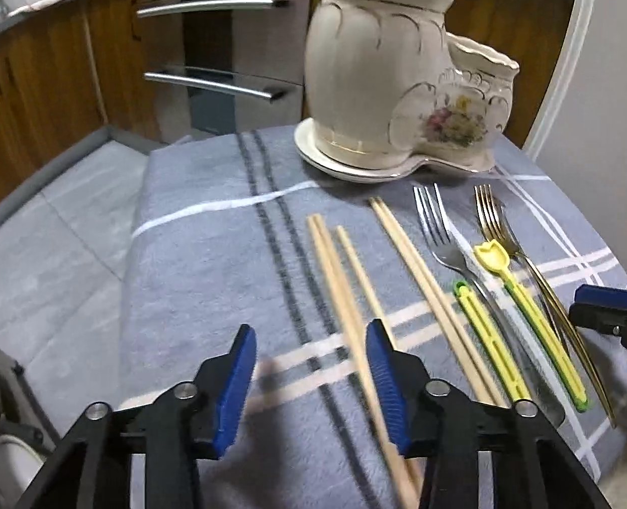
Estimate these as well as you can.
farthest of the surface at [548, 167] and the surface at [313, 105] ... surface at [548, 167]
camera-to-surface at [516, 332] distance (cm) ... 16
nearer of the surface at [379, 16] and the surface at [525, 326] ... surface at [379, 16]
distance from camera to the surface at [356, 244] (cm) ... 19
